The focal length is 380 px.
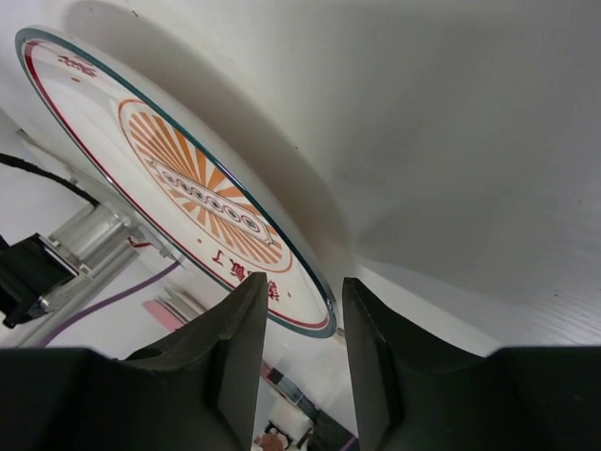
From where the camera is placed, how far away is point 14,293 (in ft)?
1.377

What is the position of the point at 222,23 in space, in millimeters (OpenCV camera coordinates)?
(-21, -54, 100)

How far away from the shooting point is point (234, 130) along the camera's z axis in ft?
0.457

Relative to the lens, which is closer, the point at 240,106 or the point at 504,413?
the point at 504,413

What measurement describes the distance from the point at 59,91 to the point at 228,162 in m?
0.140

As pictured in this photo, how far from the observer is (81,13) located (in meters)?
0.152

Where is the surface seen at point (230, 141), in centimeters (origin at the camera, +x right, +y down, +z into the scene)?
(-2.7, -3.3, 14.8)

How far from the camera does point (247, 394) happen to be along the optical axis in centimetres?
10.6

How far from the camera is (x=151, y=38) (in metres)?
0.130

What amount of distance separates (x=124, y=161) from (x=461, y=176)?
8.88 inches

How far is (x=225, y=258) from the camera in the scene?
0.894ft

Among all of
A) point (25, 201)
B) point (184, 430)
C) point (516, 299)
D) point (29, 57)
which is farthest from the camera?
point (25, 201)

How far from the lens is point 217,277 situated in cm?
28.7

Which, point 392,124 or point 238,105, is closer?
point 392,124

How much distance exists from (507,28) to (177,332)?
0.090 metres

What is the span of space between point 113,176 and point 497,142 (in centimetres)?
25.3

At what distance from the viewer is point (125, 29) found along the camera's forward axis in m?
0.137

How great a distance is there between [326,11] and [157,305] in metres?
0.828

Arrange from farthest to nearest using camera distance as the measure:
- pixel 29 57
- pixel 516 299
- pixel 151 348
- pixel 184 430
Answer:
pixel 29 57, pixel 516 299, pixel 151 348, pixel 184 430

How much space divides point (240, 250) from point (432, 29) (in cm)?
20.3

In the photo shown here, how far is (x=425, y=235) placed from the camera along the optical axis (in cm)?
11.1

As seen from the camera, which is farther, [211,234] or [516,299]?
[211,234]

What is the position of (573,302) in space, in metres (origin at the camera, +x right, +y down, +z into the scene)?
(0.068, 0.019, 0.091)
